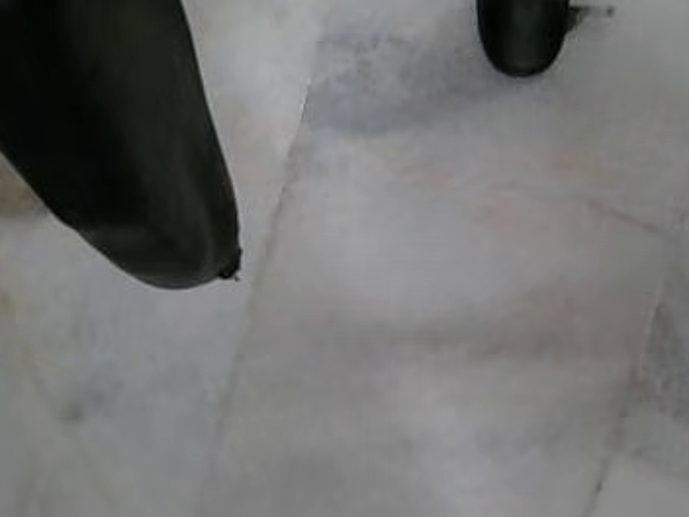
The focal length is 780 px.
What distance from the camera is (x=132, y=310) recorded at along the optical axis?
0.647 meters

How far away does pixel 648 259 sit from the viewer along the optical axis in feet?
1.986

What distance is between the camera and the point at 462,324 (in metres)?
0.622

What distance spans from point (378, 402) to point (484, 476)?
0.105 metres

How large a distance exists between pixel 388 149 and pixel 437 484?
0.269m

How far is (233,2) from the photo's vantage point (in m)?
0.629

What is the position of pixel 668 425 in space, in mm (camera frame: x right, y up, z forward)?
(262, -135, 607)

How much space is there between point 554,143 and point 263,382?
29.6 cm

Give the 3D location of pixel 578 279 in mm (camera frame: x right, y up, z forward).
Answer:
(185, -16, 611)

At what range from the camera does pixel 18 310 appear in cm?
65.5

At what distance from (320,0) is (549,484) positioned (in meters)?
0.417

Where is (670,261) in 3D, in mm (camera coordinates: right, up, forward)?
(258, -1, 604)

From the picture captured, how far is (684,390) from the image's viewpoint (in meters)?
0.605

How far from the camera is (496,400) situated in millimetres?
621

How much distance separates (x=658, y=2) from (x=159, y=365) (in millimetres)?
477

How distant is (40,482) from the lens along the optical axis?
659 millimetres

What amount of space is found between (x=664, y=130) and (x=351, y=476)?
0.370 m

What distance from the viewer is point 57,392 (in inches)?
25.77
